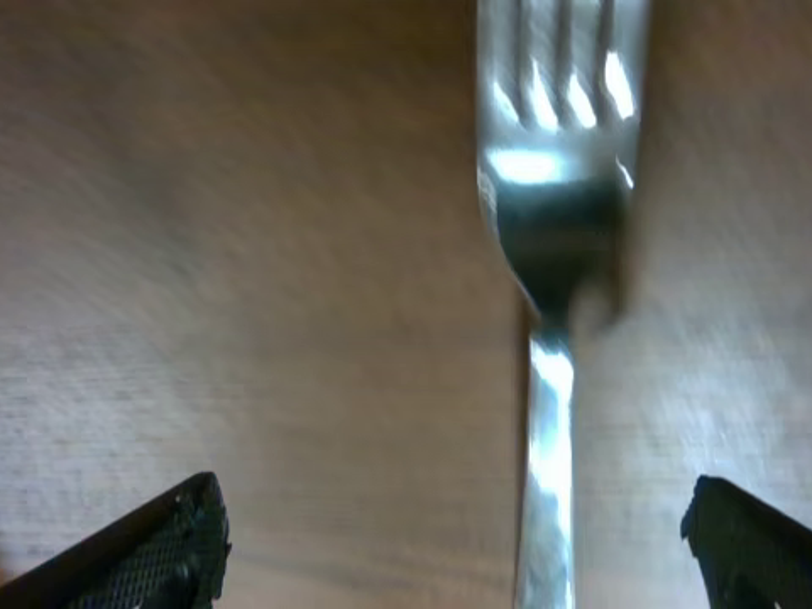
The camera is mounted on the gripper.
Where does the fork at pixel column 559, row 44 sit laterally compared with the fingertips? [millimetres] Right by 18 mm
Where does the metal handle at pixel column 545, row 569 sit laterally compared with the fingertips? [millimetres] Right by 25 mm
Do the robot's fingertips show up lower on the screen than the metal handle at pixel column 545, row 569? No
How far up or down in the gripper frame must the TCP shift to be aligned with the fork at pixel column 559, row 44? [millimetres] Up by 72 mm
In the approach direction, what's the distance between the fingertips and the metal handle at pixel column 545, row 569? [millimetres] Roughly 36 mm
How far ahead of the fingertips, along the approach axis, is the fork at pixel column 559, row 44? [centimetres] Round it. Roughly 3 cm
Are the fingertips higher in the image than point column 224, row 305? No
